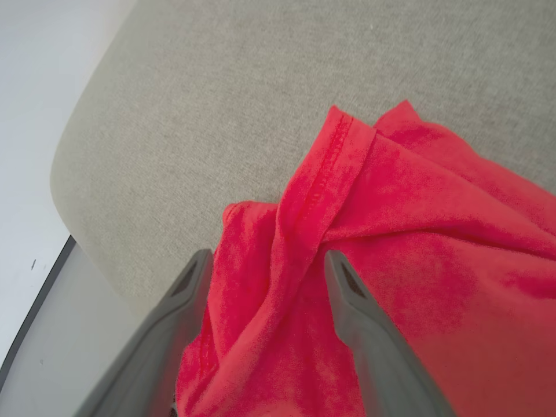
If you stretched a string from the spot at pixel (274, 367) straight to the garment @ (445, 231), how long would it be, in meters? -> 0.109 meters
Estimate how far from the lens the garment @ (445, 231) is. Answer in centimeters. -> 13.6 centimeters
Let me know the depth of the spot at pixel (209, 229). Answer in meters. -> 0.214 meters
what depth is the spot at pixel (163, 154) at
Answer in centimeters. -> 25.8 centimeters
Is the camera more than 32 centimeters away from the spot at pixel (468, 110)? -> no
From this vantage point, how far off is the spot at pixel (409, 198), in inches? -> 5.6 inches
